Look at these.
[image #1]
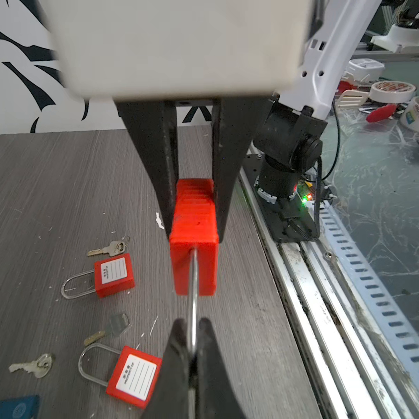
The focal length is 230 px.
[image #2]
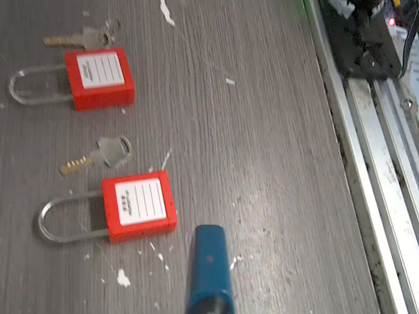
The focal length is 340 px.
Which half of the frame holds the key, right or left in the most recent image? left
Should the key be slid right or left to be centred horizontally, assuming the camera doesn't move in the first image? right
